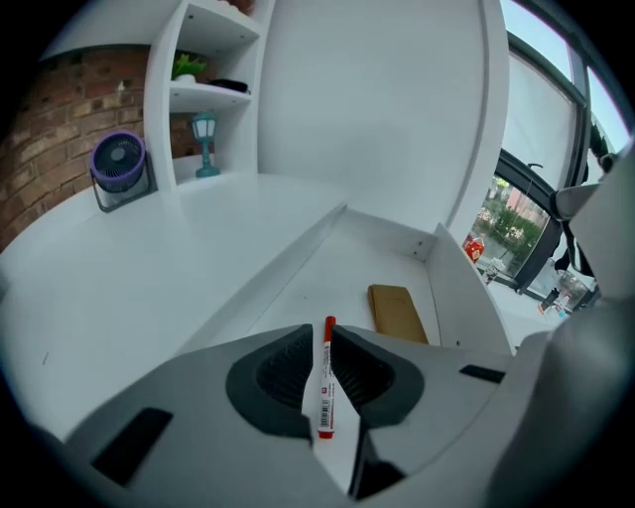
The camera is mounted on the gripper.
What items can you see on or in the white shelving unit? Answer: A green potted plant, a dark object and a teal lantern
quick q: the red marker @ <325, 383> under 10 inches from the cam? Reply YES or NO. Answer: YES
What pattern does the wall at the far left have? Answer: Brown brickwork
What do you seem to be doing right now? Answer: Moving a marker into or out of an open drawer
